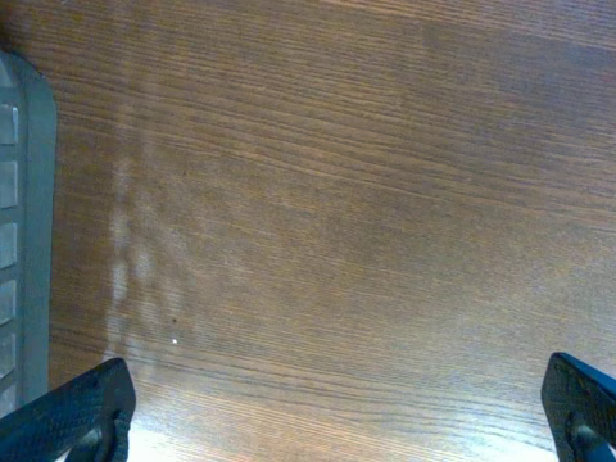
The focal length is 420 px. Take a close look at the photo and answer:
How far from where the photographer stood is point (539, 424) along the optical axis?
279 mm

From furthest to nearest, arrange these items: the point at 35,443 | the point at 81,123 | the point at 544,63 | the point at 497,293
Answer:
1. the point at 81,123
2. the point at 497,293
3. the point at 544,63
4. the point at 35,443

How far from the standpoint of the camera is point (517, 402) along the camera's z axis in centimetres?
27.9

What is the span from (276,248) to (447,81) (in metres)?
0.153

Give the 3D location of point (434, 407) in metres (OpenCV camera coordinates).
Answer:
(0.090, 0.126, 0.289)

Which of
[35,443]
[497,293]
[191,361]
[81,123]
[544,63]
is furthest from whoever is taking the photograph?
[191,361]

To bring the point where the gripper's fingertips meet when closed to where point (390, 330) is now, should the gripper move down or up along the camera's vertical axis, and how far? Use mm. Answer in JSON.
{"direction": "down", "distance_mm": 35}

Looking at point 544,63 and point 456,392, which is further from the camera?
point 456,392

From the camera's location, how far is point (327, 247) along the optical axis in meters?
0.281

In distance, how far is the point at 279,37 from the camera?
0.261 meters

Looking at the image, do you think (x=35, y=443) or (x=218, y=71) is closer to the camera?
(x=35, y=443)

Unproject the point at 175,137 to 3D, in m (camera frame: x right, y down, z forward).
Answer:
(-0.088, -0.062, 0.284)

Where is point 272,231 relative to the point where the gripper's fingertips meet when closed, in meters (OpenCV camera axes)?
(-0.030, -0.033, 0.190)

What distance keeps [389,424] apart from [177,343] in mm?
165

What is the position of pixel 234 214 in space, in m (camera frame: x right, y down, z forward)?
(-0.049, -0.011, 0.287)

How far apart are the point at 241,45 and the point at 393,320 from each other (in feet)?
0.673

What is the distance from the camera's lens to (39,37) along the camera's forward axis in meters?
0.287

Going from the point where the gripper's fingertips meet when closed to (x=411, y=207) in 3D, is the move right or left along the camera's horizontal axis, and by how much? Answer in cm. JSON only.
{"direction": "right", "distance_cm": 6.1}

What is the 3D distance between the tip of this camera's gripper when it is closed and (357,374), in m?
0.213

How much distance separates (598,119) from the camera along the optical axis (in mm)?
238

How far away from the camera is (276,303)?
0.966 ft

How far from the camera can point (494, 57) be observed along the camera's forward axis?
24.2cm

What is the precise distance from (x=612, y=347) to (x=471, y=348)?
9.3cm

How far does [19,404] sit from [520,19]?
40.9cm

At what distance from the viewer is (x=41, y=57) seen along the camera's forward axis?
289mm

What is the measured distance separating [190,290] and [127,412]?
0.208 m
